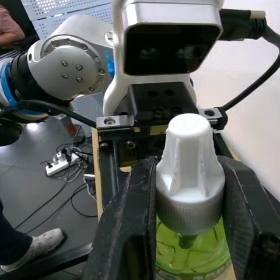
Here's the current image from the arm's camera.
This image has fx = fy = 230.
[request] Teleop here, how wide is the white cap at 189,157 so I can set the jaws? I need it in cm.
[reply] 2.4 cm.
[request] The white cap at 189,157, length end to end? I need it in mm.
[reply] 45 mm.
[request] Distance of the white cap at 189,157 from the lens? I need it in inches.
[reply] 3.0 in.
